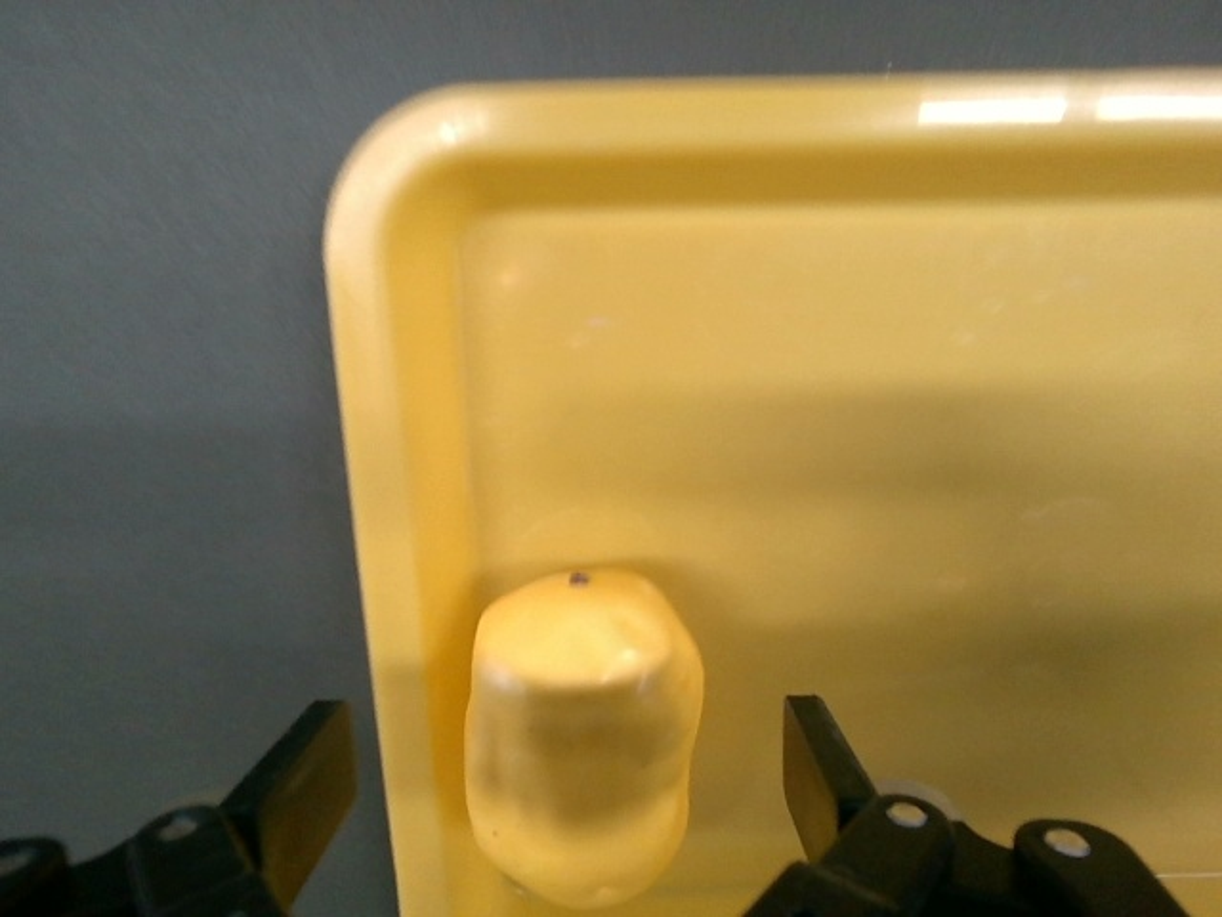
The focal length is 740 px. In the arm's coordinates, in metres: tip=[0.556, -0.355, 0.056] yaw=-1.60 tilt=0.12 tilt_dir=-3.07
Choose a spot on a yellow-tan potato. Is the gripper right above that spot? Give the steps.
Yellow-tan potato: pixel (583, 738)
Going straight down, the gripper lands at: (573, 715)
Offset right in the picture ~ 0.002 m
Offset up in the picture ~ -0.007 m
Picture right, in the arm's axes = (cos(yaw), sin(yaw)) = (cos(-1.60), sin(-1.60)) = (-0.029, -1.000)
Picture up, in the arm's axes = (-sin(yaw), cos(yaw)) = (1.000, -0.029)
Move = offset right * picture right + offset up * picture up = 0.002 * (-0.029, -1.000) + (-0.007) * (1.000, -0.029) = (-0.007, -0.002) m
Goal = tip + move = (0.556, -0.355) + (-0.007, -0.002) = (0.549, -0.357) m
Distance to move = sqrt((-0.007)**2 + (-0.002)**2) = 0.007 m
Lined up (within 0.02 m)? 0.007 < 0.02, so yes
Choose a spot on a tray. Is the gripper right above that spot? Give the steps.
Tray: pixel (860, 383)
Going straight down, the gripper lands at: (573, 715)
Offset right in the picture ~ 0.080 m
Offset up in the picture ~ 0.073 m
Picture right, in the arm's axes = (cos(yaw), sin(yaw)) = (cos(-1.60), sin(-1.60)) = (-0.029, -1.000)
Picture up, in the arm's axes = (-sin(yaw), cos(yaw)) = (1.000, -0.029)
Move = offset right * picture right + offset up * picture up = 0.080 * (-0.029, -1.000) + 0.073 * (1.000, -0.029) = (0.071, -0.082) m
Goal = tip + move = (0.556, -0.355) + (0.071, -0.082) = (0.627, -0.437) m
Distance to move = sqrt(0.071**2 + (-0.082)**2) = 0.108 m
Lined up (within 0.02 m)? 0.108 >= 0.02, so no
